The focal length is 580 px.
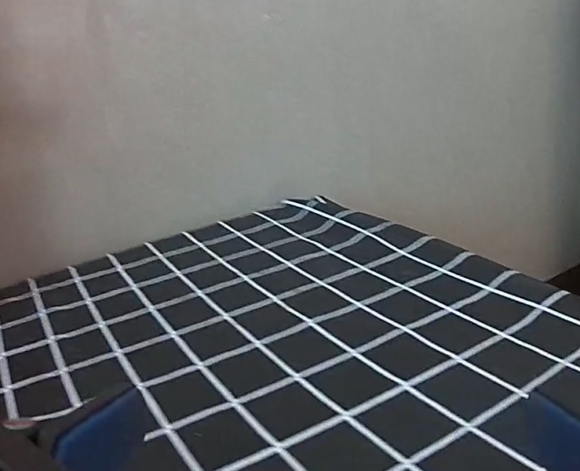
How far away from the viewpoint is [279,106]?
0.61 metres

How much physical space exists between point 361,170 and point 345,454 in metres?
0.47

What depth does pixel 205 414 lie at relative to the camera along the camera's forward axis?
0.965 ft

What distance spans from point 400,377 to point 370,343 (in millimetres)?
42

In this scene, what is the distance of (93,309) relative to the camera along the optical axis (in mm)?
424

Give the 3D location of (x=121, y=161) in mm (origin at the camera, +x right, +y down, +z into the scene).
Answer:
(-161, -71, 537)

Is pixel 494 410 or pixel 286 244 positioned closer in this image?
pixel 494 410

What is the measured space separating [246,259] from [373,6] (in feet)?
1.16

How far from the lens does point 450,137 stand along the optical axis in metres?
0.75

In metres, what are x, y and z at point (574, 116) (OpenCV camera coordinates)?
(0.481, -0.208, 0.899)

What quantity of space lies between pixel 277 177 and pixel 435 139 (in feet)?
0.78

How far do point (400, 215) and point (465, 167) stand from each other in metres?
0.13

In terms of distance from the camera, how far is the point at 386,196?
0.72m

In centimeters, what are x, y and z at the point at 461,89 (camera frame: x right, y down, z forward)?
(22.7, -19.7, 74.3)

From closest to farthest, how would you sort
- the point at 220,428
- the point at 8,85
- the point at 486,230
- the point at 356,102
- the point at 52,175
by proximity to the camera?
the point at 220,428
the point at 8,85
the point at 52,175
the point at 356,102
the point at 486,230

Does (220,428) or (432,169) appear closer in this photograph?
(220,428)

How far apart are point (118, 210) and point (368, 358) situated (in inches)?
12.57

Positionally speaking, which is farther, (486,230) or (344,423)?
(486,230)

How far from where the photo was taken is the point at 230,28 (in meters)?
0.56

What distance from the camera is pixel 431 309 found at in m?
0.37

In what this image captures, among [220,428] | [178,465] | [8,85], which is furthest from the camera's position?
[8,85]

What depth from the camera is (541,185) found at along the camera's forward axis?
0.89 meters

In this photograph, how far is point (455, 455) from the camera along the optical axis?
241 millimetres
